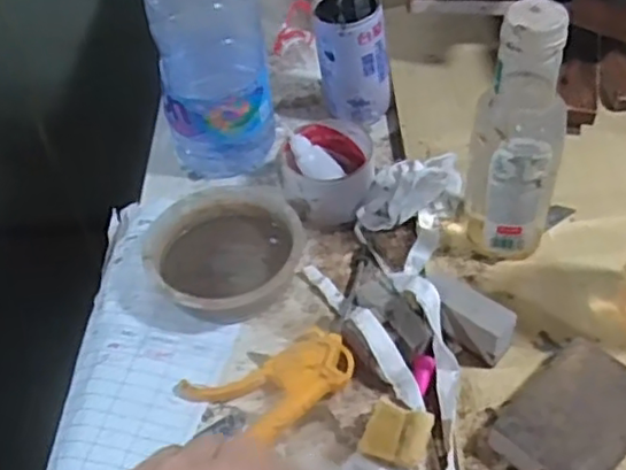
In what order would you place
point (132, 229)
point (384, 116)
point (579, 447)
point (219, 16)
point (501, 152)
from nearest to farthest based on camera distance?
point (579, 447)
point (501, 152)
point (219, 16)
point (132, 229)
point (384, 116)

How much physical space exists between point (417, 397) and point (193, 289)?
211mm

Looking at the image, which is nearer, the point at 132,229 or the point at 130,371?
the point at 130,371

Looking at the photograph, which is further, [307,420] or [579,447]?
[307,420]

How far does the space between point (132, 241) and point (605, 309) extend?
1.299 feet

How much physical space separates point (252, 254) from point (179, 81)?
160mm

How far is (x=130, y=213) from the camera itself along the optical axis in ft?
2.290

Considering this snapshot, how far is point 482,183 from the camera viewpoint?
0.548 meters

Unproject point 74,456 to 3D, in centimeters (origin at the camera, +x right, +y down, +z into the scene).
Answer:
(-16.9, 15.7, 52.6)

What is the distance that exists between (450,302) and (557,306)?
0.308 feet

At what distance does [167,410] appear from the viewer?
0.543 metres

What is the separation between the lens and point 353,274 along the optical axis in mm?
619

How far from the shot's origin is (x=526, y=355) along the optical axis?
1.768 ft

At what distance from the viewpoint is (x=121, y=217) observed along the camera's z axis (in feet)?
2.282

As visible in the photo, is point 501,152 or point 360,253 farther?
point 360,253

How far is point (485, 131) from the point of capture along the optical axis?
1.719 feet

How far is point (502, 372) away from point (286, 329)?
0.551 feet

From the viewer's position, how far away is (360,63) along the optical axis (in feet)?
2.265

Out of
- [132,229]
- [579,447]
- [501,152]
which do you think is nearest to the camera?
[579,447]

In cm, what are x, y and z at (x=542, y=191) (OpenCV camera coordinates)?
(16.8, -3.2, 54.4)

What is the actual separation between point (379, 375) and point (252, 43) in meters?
0.301

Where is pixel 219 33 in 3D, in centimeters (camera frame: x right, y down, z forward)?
(-7.7, -16.7, 61.5)

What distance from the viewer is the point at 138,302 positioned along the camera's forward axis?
0.607m
